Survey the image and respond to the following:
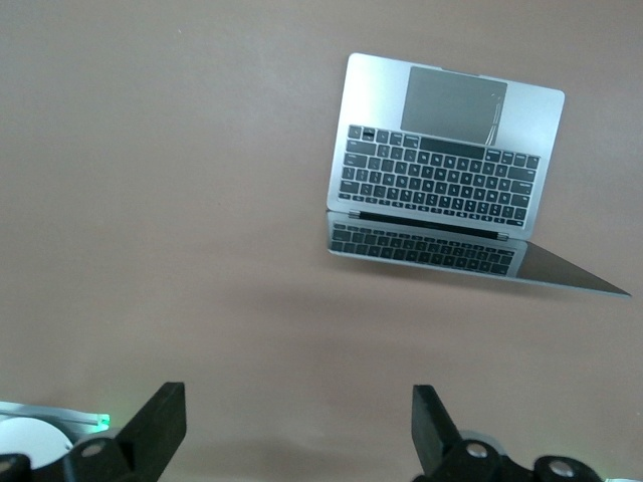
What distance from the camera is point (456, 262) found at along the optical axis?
0.394 meters

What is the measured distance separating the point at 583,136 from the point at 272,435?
0.642 meters

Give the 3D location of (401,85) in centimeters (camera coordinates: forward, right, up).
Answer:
(52.0, 10.3, 21.4)

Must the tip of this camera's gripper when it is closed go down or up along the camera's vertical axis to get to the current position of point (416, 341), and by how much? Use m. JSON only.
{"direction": "down", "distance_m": 0.085}

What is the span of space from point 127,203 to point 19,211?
5.94 inches

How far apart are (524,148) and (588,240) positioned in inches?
6.80

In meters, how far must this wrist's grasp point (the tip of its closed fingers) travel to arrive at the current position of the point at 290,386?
0.464

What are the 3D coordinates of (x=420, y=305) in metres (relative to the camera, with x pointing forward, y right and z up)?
(0.582, 0.143, -0.090)

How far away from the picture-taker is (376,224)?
0.534 meters

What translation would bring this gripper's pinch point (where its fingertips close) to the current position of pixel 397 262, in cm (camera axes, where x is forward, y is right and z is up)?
(19.7, 7.8, 4.6)

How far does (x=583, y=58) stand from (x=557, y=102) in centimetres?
6.7

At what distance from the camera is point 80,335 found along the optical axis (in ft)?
1.888

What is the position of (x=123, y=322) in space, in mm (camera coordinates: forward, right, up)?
(573, -299, -115)

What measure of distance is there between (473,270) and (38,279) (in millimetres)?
587

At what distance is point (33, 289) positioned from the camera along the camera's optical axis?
561 mm

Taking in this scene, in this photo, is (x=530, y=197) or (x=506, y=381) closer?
(x=530, y=197)

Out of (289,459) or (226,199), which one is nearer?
(226,199)

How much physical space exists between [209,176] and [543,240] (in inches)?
19.30

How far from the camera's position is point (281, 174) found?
0.542 metres

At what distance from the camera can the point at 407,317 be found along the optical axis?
1.919 feet

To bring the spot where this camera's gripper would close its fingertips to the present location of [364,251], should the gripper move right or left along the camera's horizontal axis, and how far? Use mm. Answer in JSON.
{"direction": "right", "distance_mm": 48}

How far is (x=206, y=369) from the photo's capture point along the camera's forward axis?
0.590m

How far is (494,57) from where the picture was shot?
0.523 meters

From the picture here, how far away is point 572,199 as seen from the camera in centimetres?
56.0
